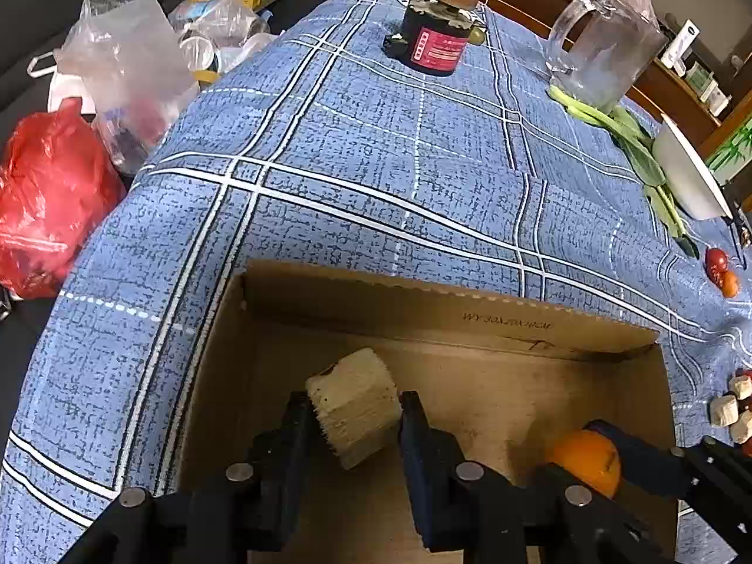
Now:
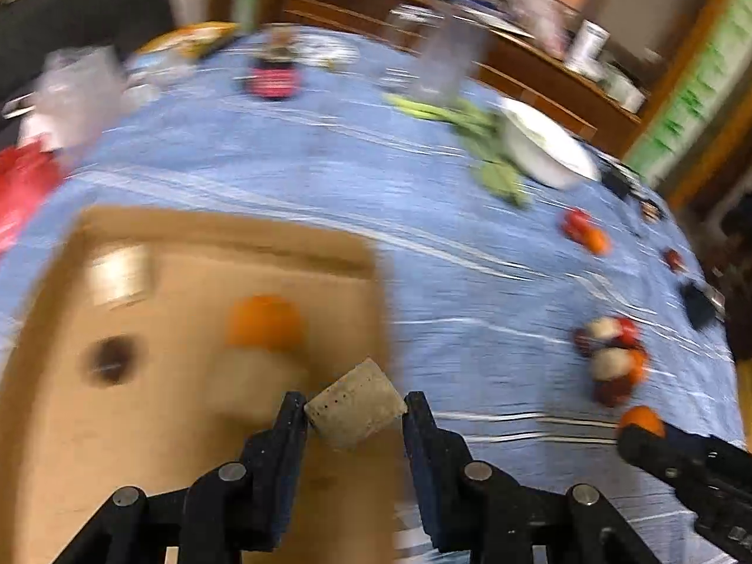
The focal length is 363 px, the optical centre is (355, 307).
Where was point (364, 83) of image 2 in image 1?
[518, 66]
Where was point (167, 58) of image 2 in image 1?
[221, 8]
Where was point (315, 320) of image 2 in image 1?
hidden
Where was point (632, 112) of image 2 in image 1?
[715, 115]
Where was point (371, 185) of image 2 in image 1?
[594, 225]
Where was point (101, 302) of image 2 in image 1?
hidden
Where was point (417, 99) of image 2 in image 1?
[574, 95]
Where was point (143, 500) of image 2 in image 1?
on the gripper
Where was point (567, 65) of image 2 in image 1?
[662, 60]
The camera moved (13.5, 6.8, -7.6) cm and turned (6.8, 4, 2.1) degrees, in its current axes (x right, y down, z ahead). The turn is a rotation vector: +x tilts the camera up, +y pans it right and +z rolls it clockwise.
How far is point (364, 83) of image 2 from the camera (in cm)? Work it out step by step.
Match in image 1: (518, 66)
Lens distortion: too large to triangulate
Depth: about 42.3 cm
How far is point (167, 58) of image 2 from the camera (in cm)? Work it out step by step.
Match in image 1: (221, 8)
Lens distortion: too large to triangulate
Depth: about 66.5 cm
